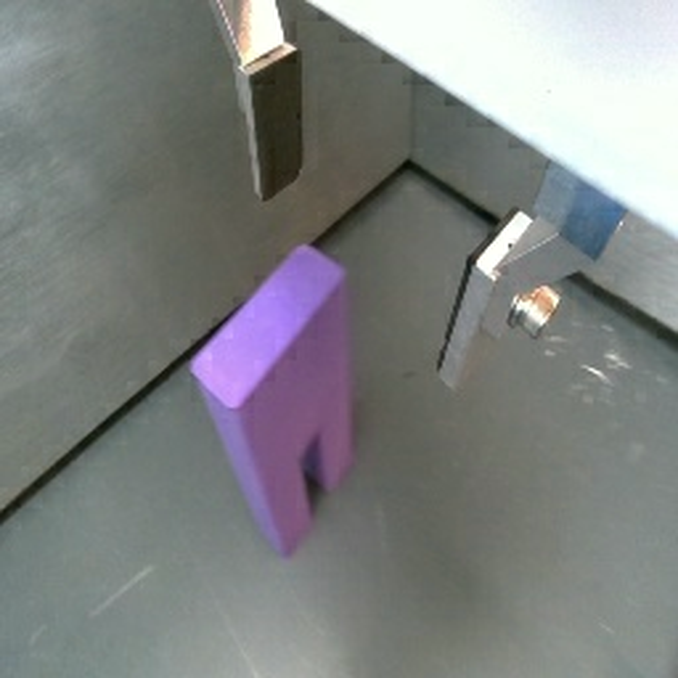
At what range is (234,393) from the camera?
12.1cm

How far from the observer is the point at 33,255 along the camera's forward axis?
0.21m

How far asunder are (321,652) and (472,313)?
12.9 centimetres

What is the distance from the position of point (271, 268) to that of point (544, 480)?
18.4cm

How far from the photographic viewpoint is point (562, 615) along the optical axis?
17.6cm

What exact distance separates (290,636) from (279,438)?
0.08 m

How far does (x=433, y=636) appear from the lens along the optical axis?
176 mm

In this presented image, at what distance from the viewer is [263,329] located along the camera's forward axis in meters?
0.13

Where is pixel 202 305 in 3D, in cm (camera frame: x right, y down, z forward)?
(-7.9, -1.7, 25.5)

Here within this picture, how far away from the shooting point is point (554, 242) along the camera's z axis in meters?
0.10

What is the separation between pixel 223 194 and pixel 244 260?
33mm

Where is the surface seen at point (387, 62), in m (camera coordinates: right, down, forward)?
(0.044, -0.161, 0.316)

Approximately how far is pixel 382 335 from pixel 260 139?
0.14 metres

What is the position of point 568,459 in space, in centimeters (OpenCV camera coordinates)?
(12.1, 4.5, 21.0)

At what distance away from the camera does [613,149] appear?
5.9cm

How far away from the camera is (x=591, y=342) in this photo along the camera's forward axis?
24.3cm

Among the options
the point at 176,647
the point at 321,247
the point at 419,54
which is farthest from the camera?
the point at 321,247

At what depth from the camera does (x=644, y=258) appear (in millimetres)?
239

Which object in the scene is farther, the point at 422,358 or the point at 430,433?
the point at 422,358

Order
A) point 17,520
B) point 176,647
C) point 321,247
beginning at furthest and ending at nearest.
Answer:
point 321,247 → point 17,520 → point 176,647

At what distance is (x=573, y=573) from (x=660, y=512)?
0.05 meters

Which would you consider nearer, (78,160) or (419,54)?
(419,54)
